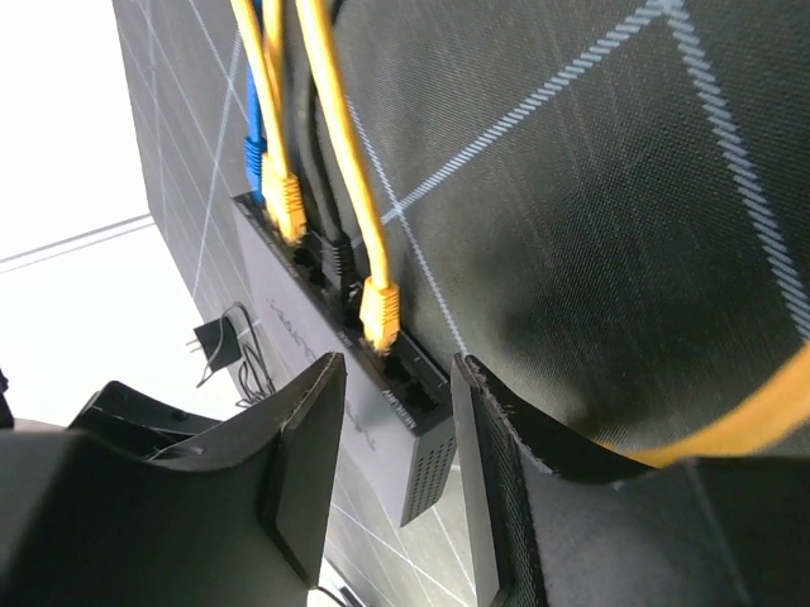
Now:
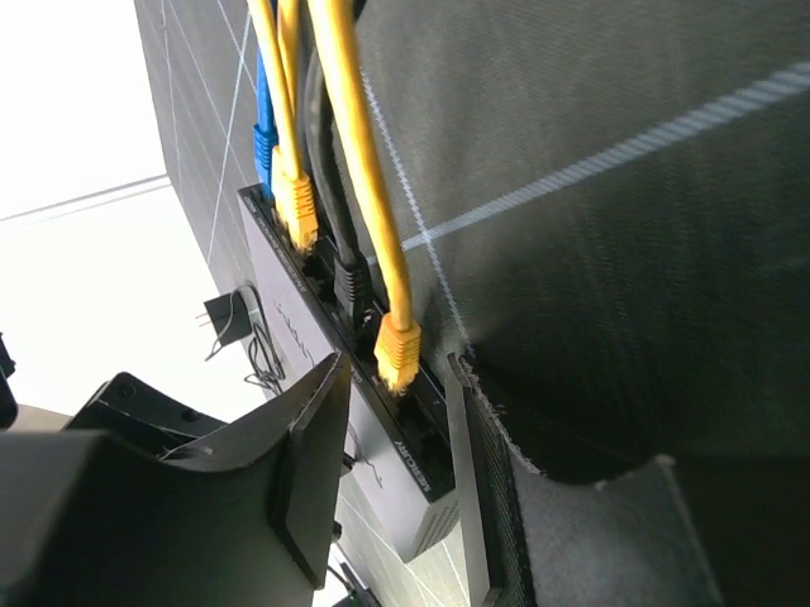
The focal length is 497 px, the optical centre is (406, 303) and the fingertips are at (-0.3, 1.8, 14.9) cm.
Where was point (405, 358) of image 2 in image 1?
[387, 314]
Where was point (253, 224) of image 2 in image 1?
[247, 226]
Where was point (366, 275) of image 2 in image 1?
[350, 255]
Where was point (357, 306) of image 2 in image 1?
[344, 280]
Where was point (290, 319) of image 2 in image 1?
[283, 311]
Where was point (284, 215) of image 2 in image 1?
[274, 214]
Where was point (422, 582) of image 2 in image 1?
[420, 569]
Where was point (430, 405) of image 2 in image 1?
[412, 361]
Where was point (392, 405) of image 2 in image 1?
[379, 363]
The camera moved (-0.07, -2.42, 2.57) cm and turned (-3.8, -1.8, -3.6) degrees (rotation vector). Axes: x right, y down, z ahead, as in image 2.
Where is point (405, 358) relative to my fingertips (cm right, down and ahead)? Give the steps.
Same point in image 1: (387, 314)
Lens distortion: small
With the camera's turn undone = (387, 314) rotated by (3.8, 1.8, 3.6) degrees = (403, 280)
Shift in y = 280 − 358 = -78 px
Pixels from centre = 280 − 303 = -23 px
Depth = (focal length × move down − pixels from centre × move ahead) / shift = (497 × (-2.42) − (-23) × 2.57) / (-78) = (-1202.74 − (-59.11)) / (-78) = -1143.63 / (-78) = 14.7 cm
Right of the camera = (x − centre x) × depth / focal length = (405 − 406) × 14.7 / 497 = 0.0 cm
Down from the camera = (y − centre y) × depth / focal length = (358 − 303) × 14.7 / 497 = 1.6 cm
From the fingertips = (right, down, depth) − fingertips = (0.0, 1.6, 14.7) − (-0.3, 1.8, 14.9) = (0.3, -0.2, -0.2) cm
If I closed now, would that point be between the fingertips? yes
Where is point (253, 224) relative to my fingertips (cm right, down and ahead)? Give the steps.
Same point in image 1: (247, 226)
Lens distortion: small
With the camera's turn undone = (247, 226) rotated by (3.8, 1.8, 3.6) degrees = (268, 183)
Shift in y = 183 − 224 = -41 px
Pixels from centre = 183 − 303 = -120 px
Depth = (focal length × move down − pixels from centre × move ahead) / shift = (497 × (-2.42) − (-120) × 2.57) / (-41) = (-1202.74 − (-308.4)) / (-41) = -894.34 / (-41) = 21.8 cm
Right of the camera = (x − centre x) × depth / focal length = (253 − 406) × 21.8 / 497 = -6.7 cm
Down from the camera = (y − centre y) × depth / focal length = (224 − 303) × 21.8 / 497 = -3.5 cm
From the fingertips = (right, down, depth) − fingertips = (-6.7, -3.5, 21.8) − (-0.3, 1.8, 14.9) = (-6.4, -5.3, 6.9) cm
If I closed now, would that point be between the fingertips? no
